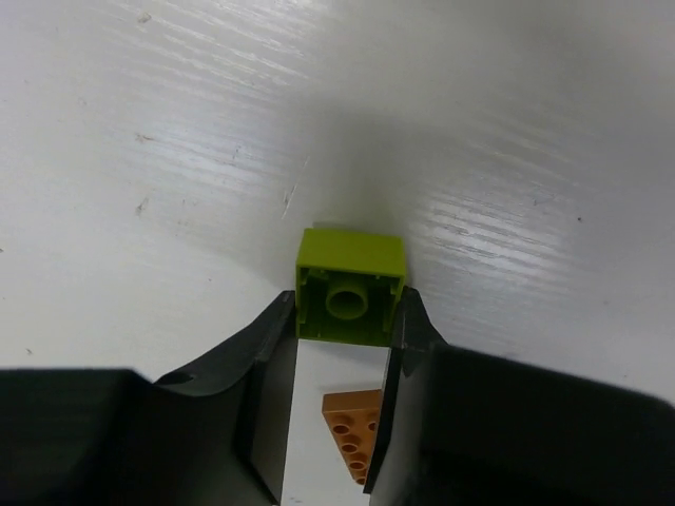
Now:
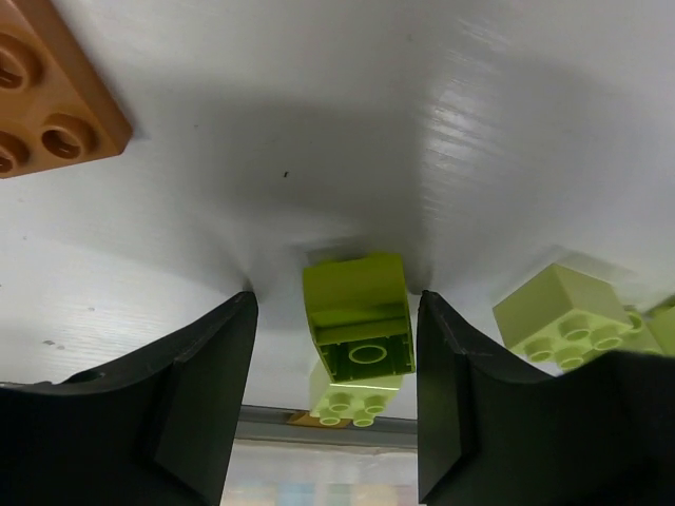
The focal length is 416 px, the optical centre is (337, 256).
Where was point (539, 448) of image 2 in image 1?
on the gripper
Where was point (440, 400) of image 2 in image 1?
on the gripper
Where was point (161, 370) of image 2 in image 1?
on the gripper
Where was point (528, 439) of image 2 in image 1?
on the gripper
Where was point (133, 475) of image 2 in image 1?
on the gripper
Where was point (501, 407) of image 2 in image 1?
on the gripper
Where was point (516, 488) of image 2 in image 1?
on the gripper
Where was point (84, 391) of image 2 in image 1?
on the gripper
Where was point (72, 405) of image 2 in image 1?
on the gripper
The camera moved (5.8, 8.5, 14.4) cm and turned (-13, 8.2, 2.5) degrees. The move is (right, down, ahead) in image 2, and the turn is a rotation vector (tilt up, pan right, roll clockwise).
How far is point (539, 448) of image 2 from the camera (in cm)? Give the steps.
Same point in image 1: it moves with the camera, so can't triangulate
Depth ≈ 4.7 cm
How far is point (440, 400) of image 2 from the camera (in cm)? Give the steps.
Same point in image 1: it moves with the camera, so can't triangulate
Depth ≈ 9.0 cm
